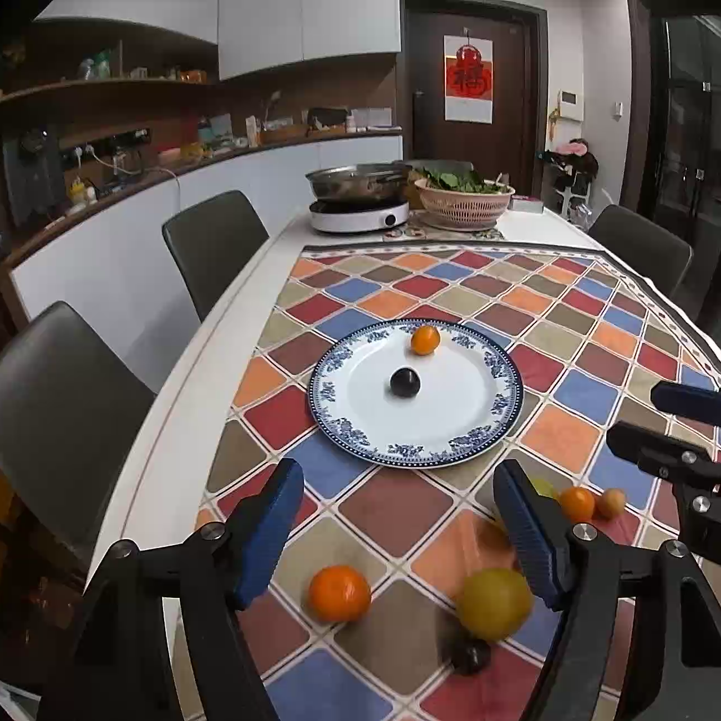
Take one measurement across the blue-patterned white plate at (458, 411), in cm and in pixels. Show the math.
True size: about 21.5 cm
Edges: (308, 394), (523, 394)
Apparent size = 523 - 308 = 215 px
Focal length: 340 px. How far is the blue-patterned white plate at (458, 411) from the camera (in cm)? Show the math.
Depth = focal length * true size / apparent size = 340 * 21.5 / 215 = 34.0 cm
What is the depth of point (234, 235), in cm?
79.6
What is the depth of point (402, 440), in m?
0.297
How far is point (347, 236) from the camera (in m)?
0.739
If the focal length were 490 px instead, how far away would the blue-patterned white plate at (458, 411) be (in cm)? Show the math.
Depth = focal length * true size / apparent size = 490 * 21.5 / 215 = 49.0 cm
